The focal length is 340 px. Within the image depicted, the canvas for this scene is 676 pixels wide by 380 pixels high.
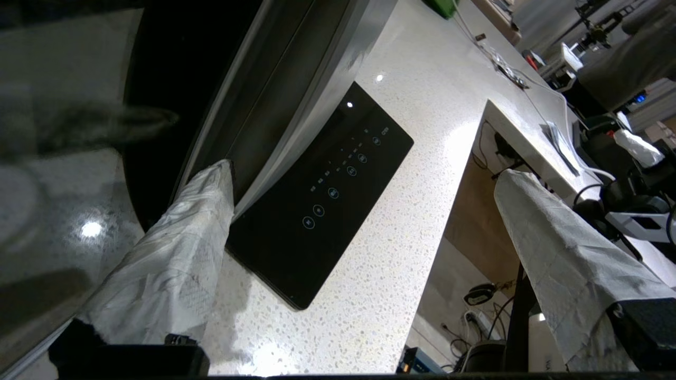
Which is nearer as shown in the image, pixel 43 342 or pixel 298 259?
pixel 43 342

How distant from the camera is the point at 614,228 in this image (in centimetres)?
59.6

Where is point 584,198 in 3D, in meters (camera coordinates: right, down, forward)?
(0.480, 0.011, 0.678)

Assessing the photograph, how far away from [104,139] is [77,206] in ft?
0.175

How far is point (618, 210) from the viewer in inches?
22.43

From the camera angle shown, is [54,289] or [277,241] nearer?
[54,289]

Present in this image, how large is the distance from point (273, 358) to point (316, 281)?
67mm

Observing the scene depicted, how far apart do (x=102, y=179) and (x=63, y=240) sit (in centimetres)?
4.6

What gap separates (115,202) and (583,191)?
779mm

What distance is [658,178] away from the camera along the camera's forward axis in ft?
1.740

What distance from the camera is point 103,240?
21.5cm

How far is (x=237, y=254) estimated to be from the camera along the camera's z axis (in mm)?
255

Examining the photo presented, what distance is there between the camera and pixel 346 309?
29.2 centimetres

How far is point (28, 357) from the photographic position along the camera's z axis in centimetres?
17.3

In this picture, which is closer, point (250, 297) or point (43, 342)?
point (43, 342)

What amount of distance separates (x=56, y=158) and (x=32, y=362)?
0.121 metres

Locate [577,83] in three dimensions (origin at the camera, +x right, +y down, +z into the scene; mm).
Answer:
(1307, -604, 1904)

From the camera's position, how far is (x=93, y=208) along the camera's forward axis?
22.0 centimetres

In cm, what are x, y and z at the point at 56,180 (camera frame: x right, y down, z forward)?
(-17.9, -0.8, 21.6)

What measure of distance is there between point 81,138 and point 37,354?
13.5 centimetres

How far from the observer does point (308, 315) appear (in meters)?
0.268
